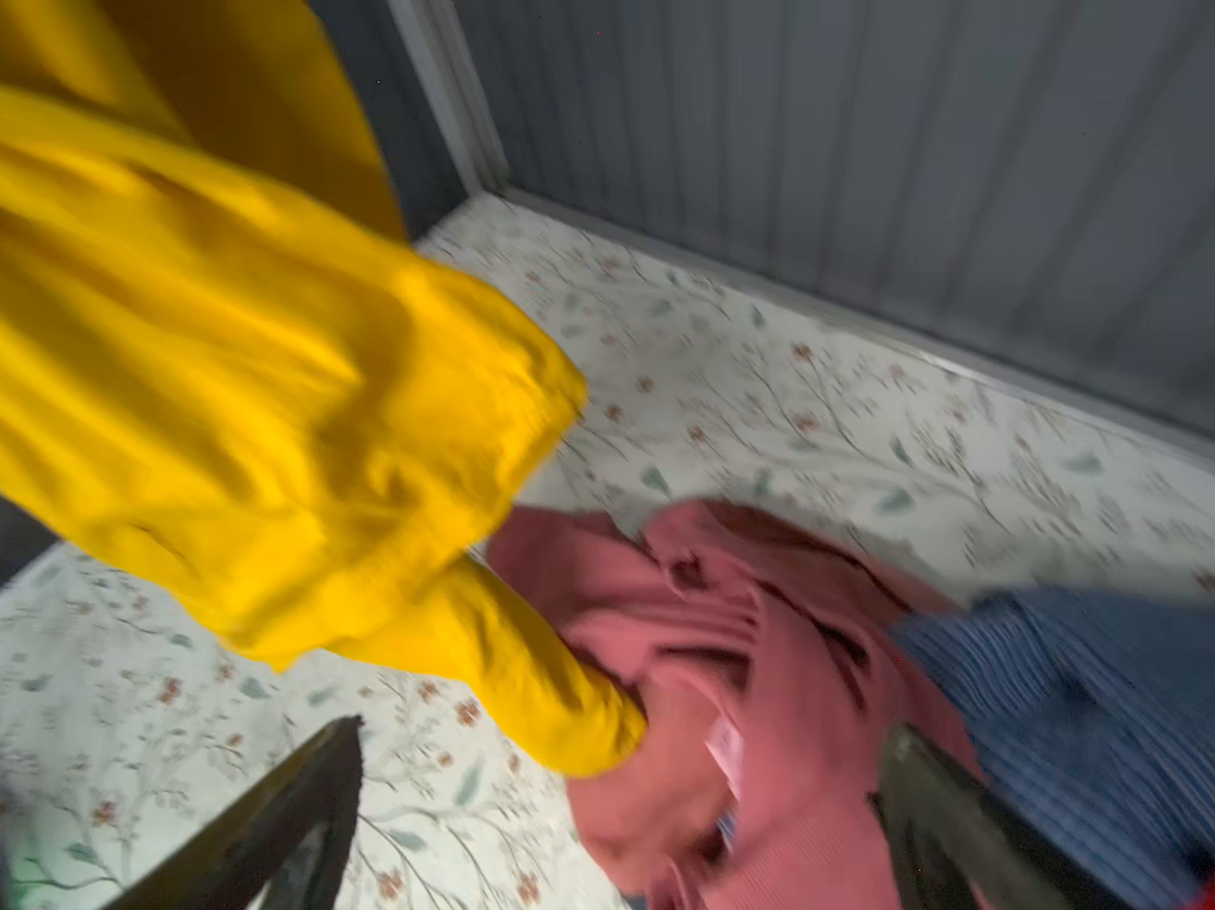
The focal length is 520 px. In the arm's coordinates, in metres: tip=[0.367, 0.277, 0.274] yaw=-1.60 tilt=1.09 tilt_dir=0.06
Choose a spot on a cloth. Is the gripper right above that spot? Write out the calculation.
Cloth: pixel (732, 615)
Spot straight below the gripper: (686, 812)
Error right in the picture ~ 0.033 m
Error up in the picture ~ 0.073 m
Picture right, in the arm's axes = (cos(yaw), sin(yaw)) = (cos(-1.60), sin(-1.60)) = (-0.029, -1.000)
Picture up, in the arm's axes = (-sin(yaw), cos(yaw)) = (1.000, -0.029)
Move = error right * picture right + error up * picture up = 0.033 * (-0.029, -1.000) + 0.073 * (1.000, -0.029) = (0.072, -0.035) m
Target = tip + move = (0.367, 0.277) + (0.072, -0.035) = (0.439, 0.242) m
Length of the move = sqrt(0.072**2 + (-0.035)**2) = 0.080 m
Lined up (within 0.02 m)? 0.080 >= 0.02, so no
